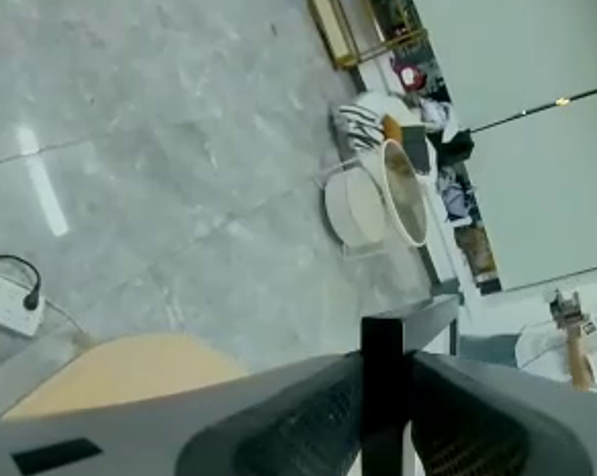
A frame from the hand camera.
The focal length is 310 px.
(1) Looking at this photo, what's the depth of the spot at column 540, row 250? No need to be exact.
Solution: Around 2.4 m.
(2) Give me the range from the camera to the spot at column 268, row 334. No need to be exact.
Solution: Around 1.2 m.
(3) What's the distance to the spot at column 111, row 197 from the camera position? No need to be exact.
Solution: Around 0.9 m.
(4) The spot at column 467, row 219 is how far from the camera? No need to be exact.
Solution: Around 2.6 m.
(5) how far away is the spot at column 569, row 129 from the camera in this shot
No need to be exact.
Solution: Around 1.9 m.
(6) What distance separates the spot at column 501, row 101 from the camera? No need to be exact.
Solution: Around 2.1 m.
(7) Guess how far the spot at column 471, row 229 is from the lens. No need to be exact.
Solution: Around 2.7 m.
